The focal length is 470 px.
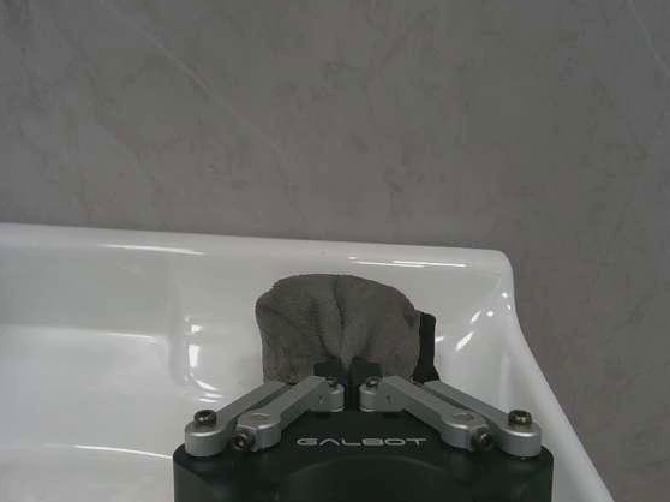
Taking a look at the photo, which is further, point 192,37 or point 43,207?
point 43,207

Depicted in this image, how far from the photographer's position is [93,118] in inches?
10.30

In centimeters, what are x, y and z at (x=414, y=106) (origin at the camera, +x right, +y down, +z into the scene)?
(4.4, -8.0, 26.1)

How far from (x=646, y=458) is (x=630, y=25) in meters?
0.41

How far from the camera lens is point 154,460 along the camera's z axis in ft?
0.80

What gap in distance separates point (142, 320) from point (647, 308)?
1.175 ft

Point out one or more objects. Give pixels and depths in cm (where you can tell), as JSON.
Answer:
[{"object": "bunched towel", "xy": [328, 322]}, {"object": "white washbasin", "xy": [65, 273], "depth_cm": 28.8}]

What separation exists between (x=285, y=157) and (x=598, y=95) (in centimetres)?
17.7

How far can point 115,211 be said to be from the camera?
29.4cm

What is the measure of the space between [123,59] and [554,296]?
1.032ft

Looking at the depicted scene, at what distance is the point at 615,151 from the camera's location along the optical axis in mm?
278

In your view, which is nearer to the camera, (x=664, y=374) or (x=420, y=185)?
(x=420, y=185)

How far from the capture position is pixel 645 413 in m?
0.42

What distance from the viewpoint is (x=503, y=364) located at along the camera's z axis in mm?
264

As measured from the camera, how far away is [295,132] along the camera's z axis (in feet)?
0.88

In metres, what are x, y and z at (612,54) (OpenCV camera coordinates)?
(0.145, -0.103, 0.249)

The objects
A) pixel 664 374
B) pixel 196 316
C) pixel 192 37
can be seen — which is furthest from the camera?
pixel 664 374

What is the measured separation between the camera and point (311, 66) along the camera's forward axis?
24.9cm
